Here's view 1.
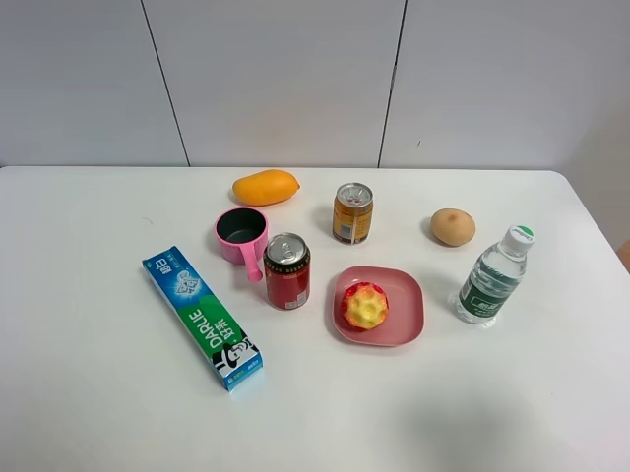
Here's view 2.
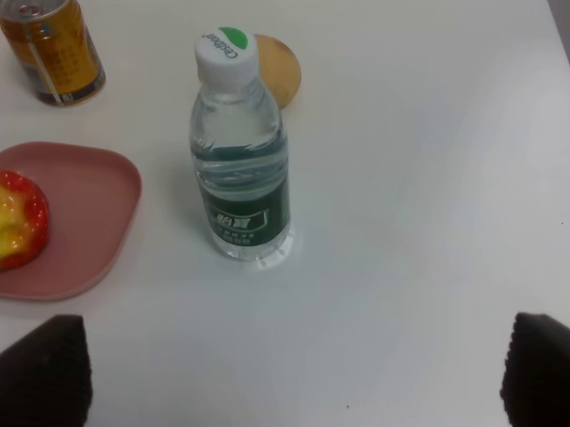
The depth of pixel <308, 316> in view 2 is 0.381 meters.
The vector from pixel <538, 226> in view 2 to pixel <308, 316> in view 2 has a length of 0.185 meters.
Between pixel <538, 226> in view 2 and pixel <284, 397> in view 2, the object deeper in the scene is pixel <538, 226> in view 2.
